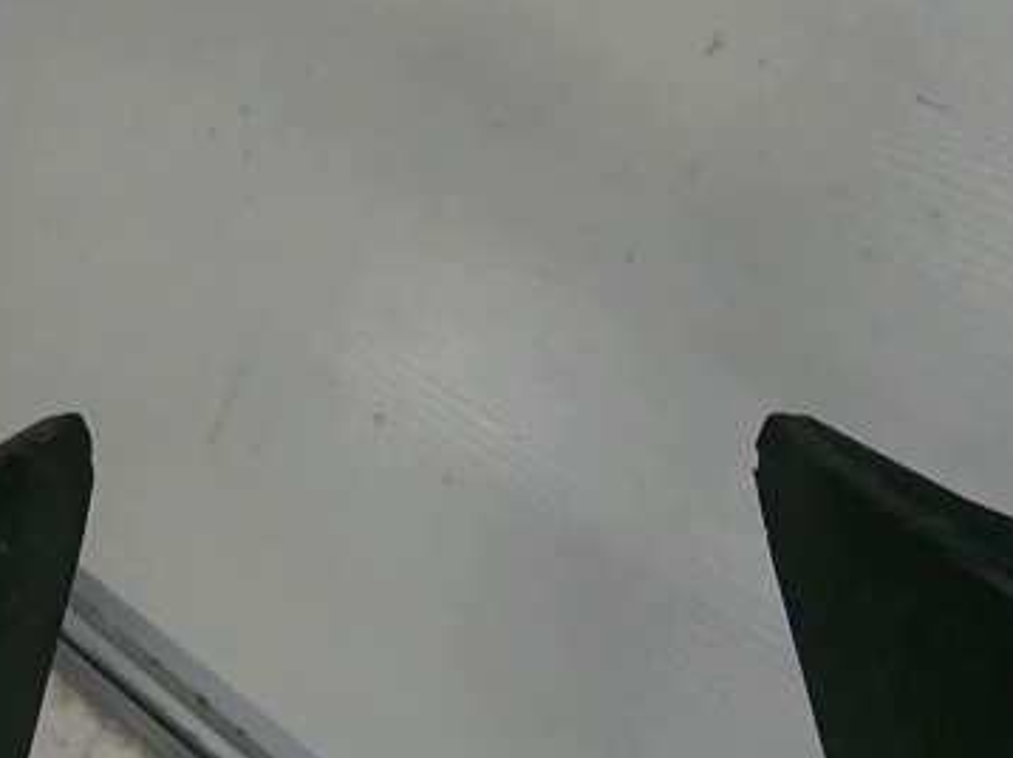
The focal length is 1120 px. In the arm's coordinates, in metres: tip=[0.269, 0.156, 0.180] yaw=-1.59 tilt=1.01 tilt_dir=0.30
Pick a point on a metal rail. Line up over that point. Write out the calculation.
Metal rail: pixel (222, 716)
Spot straight below the gripper: (727, 405)
Gap right in the image ≈ -0.183 m
Gap up in the image ≈ -0.111 m
Image right, in the arm's axes = (cos(yaw), sin(yaw)) = (cos(-1.59), sin(-1.59)) = (-0.019, -1.000)
Image up, in the arm's axes = (-sin(yaw), cos(yaw)) = (1.000, -0.019)
Move = gap right × image right + gap up × image up = -0.183 × (-0.019, -1.000) + (-0.111) × (1.000, -0.019) = (-0.108, 0.185) m
Target = tip + move = (0.269, 0.156) + (-0.108, 0.185) = (0.161, 0.341) m
Distance to move = √((-0.108)² + 0.185²) = 0.214 m
Lined up to begin with (within 0.02 m)? 0.214 ≥ 0.02, so no
